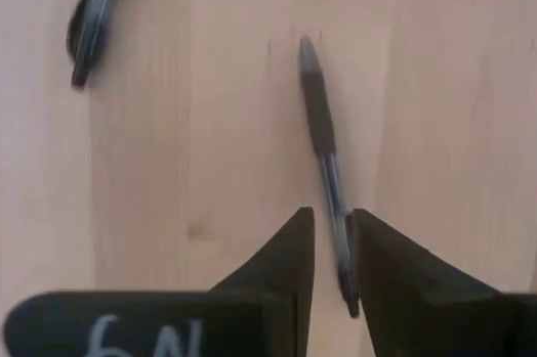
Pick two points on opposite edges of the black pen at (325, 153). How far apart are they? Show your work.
Actual size: about 14.3 cm
Opposite edges: (303, 38), (357, 315)
Apparent size = sqrt((357 - 303)^2 + (315 - 38)^2) = 282 px
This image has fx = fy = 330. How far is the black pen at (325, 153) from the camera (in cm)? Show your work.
Depth = focal length * actual size / apparent size = 330 * 14.3 / 282 = 16.7 cm
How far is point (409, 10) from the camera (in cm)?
15.7
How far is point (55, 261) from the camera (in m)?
0.164
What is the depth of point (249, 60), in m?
0.156
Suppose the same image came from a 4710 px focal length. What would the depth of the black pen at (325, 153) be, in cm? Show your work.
Depth = focal length * actual size / apparent size = 4710 * 14.3 / 282 = 238.8 cm
